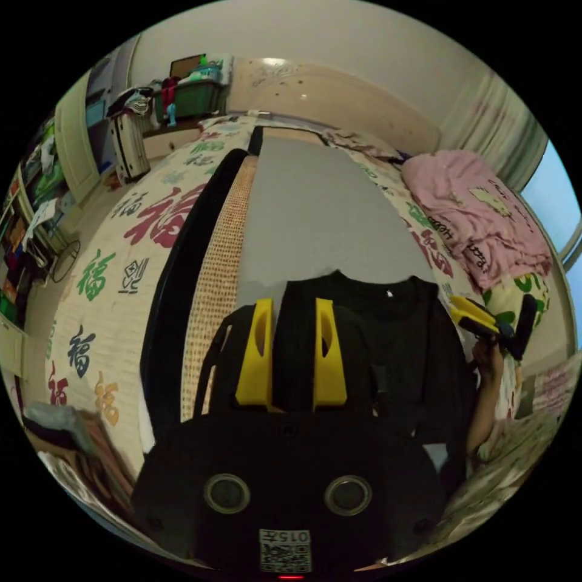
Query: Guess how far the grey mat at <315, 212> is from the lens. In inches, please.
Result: About 14.9 inches.
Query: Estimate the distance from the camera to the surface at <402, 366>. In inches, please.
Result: Maybe 8.8 inches.
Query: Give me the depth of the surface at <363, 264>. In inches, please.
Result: 12.7 inches.
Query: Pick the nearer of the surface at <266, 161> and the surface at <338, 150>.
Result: It's the surface at <266, 161>.
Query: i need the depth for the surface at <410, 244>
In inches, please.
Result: Approximately 16.2 inches.
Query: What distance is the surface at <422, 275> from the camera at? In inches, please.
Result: I'd estimate 14.1 inches.
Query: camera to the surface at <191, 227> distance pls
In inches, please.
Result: Roughly 10.4 inches.
